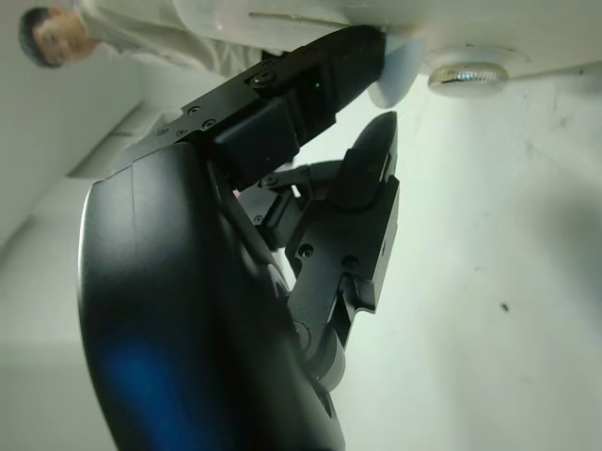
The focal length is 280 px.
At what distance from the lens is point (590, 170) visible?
10.8 cm

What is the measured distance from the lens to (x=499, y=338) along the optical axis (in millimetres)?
145

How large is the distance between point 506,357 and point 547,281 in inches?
1.83

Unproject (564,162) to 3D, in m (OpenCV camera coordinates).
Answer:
(0.115, -0.024, 0.116)

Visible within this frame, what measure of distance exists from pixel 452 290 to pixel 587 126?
105mm

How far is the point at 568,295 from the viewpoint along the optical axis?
0.116m

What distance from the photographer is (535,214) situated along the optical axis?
0.128 metres

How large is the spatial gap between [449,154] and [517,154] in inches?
1.60

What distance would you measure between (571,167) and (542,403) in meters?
0.107

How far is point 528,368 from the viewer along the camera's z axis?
13.1 centimetres

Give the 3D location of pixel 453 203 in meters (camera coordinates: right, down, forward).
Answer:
(0.098, -0.009, 0.170)

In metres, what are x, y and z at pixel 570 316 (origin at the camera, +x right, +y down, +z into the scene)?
(0.117, 0.042, 0.115)

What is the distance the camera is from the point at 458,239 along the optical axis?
167 millimetres

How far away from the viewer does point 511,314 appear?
139 millimetres

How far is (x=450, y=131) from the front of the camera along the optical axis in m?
0.172

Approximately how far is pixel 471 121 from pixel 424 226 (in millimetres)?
71

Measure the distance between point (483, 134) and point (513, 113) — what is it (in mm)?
17

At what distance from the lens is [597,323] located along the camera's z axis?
106 mm
